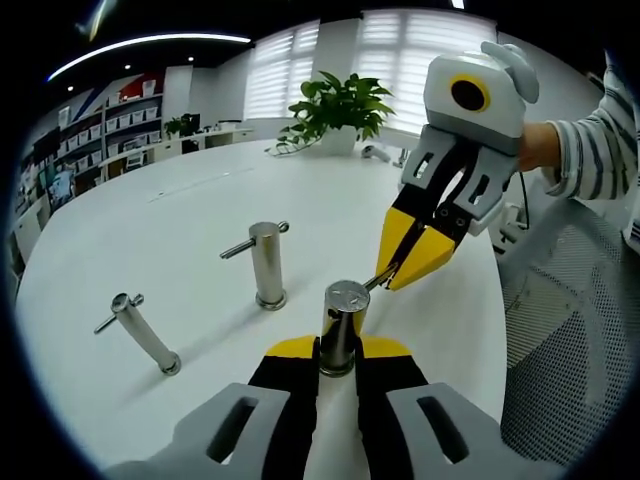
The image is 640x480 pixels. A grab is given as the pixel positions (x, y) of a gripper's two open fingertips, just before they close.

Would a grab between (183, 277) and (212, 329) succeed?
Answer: No

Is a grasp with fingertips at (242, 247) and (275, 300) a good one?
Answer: Yes

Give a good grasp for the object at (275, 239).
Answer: [[236, 261], [300, 272]]

